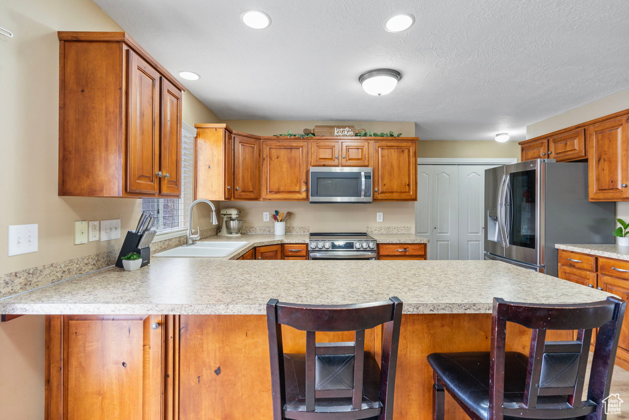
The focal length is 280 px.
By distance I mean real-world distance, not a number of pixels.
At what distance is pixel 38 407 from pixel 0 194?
33.9 inches

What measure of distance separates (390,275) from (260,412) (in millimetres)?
818

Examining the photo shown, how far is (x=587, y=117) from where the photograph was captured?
122 inches

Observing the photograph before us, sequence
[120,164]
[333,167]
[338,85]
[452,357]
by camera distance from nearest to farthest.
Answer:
[452,357], [120,164], [338,85], [333,167]

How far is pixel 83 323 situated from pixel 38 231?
0.45 metres

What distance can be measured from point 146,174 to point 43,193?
0.40 meters

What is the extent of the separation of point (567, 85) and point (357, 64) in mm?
1994

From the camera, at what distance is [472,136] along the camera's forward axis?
4441 millimetres

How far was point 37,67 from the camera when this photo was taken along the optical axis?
1.20 metres

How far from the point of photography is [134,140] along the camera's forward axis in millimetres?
1348

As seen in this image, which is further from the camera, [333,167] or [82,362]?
[333,167]

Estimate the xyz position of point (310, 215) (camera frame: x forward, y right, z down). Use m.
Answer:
(3.84, -0.05, 0.07)

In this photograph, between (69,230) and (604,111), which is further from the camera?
(604,111)

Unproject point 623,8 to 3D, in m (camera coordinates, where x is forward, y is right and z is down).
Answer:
(1.58, 1.73, -1.13)

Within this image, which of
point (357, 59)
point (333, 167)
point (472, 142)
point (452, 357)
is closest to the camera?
point (452, 357)

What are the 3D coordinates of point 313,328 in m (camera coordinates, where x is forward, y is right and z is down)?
(0.69, 0.00, 0.29)

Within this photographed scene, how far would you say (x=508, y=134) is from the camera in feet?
14.0

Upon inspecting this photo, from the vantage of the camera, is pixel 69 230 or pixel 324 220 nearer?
pixel 69 230

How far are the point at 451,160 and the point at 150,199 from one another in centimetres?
445

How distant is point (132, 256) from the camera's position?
1547 mm

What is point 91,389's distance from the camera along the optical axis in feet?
3.64

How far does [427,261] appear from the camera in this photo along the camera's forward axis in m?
1.73

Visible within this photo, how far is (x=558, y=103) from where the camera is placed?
305cm
